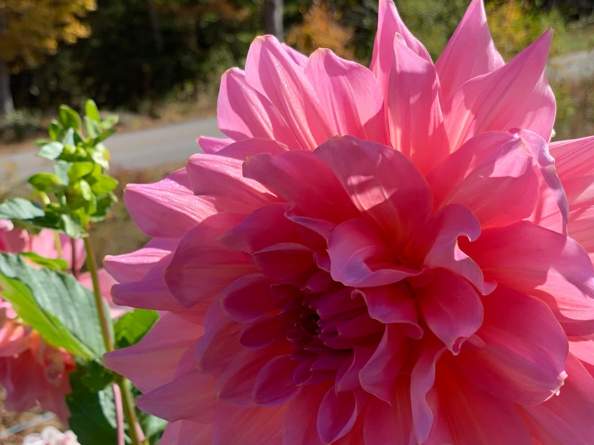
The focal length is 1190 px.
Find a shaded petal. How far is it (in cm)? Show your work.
Position in the image: (415, 108)
Edges: (399, 35), (426, 171)
Size in pixels = √((426 - 399)² + (171 - 35)²) = 139 px
Physical size ≈ 5.2 cm
Depth = focal length × physical size / size in pixels = 1190 × 5.2 / 139 = 44.5 cm
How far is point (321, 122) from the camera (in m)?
0.45
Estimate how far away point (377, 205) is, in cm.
45.3
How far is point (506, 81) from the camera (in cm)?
43.5
